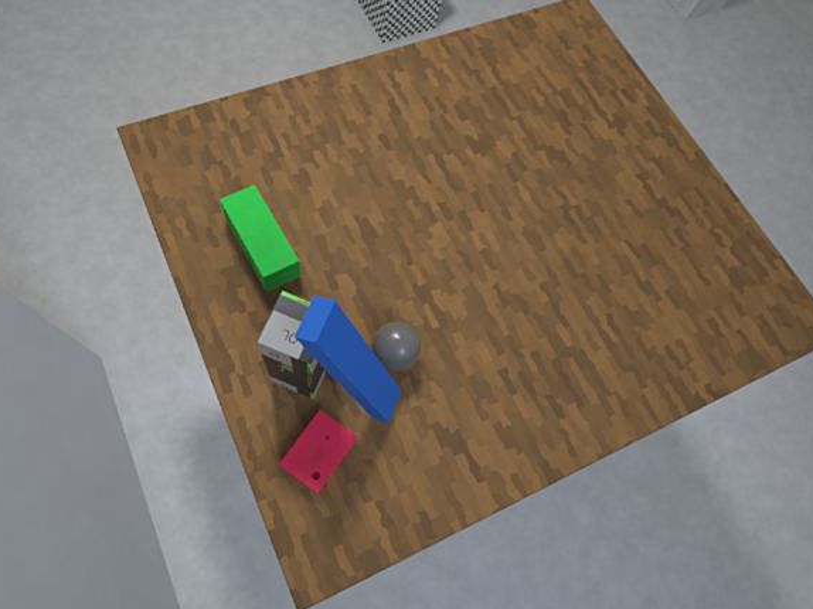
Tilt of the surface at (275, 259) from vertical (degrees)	90
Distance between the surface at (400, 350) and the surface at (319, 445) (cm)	16.0
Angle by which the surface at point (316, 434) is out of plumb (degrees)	89
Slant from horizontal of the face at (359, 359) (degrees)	64
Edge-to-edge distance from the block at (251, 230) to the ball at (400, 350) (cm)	14.4
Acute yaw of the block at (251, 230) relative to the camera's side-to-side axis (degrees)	58
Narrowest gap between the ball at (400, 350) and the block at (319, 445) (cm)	9.5
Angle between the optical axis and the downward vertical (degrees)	24
